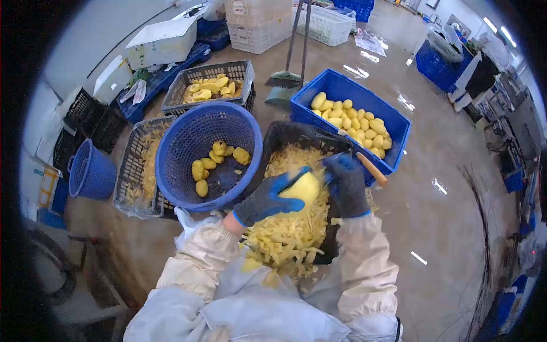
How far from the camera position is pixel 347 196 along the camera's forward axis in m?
0.331

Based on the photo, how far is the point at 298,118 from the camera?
0.811m

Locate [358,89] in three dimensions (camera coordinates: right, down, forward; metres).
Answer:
(0.428, -0.558, 0.885)

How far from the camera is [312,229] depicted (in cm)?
69.1

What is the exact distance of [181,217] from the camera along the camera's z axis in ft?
1.397

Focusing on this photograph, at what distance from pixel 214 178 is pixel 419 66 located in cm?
271.5

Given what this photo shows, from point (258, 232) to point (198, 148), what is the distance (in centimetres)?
56.7

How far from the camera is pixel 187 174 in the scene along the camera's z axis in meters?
0.794

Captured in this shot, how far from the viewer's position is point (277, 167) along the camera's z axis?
78.7 cm

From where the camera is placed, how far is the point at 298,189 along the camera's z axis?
13.90 inches

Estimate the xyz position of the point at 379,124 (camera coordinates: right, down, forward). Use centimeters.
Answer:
(56.8, -35.5, 92.9)

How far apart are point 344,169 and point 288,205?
133mm

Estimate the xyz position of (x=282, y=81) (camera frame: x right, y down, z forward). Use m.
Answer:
(-0.029, -0.666, 1.019)

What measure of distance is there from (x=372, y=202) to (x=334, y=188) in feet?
2.385

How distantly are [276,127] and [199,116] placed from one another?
1.160ft

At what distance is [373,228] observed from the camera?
313 mm

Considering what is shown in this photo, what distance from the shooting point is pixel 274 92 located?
43.78 inches

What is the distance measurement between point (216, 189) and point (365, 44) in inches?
88.75
